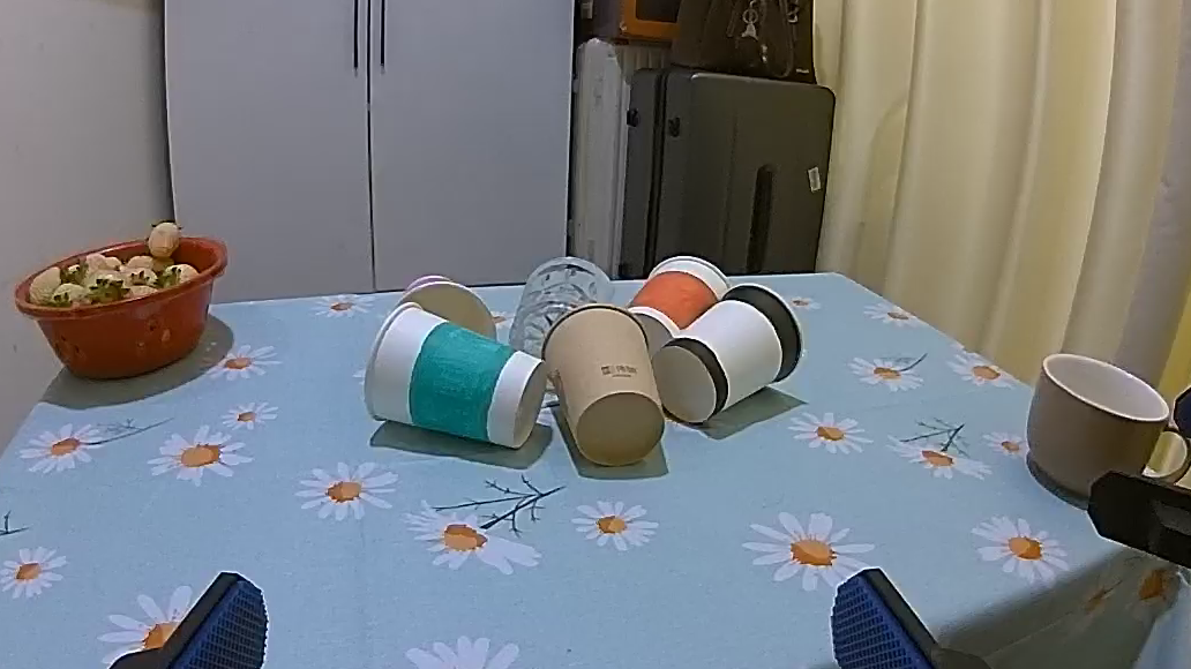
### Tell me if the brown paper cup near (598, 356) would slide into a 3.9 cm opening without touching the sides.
no

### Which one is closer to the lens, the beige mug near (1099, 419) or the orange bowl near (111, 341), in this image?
beige mug

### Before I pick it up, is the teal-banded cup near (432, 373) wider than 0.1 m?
no

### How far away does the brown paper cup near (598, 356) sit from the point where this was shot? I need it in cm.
40.9

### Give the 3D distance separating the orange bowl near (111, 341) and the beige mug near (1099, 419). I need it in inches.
26.0

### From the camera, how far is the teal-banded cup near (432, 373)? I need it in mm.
399

